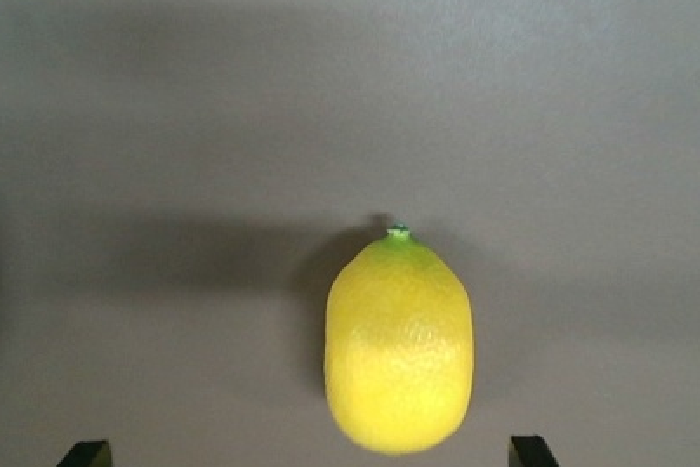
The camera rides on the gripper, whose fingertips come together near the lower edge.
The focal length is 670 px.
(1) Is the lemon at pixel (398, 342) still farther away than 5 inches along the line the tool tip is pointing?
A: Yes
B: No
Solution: B
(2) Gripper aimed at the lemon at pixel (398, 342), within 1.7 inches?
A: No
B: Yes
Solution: B
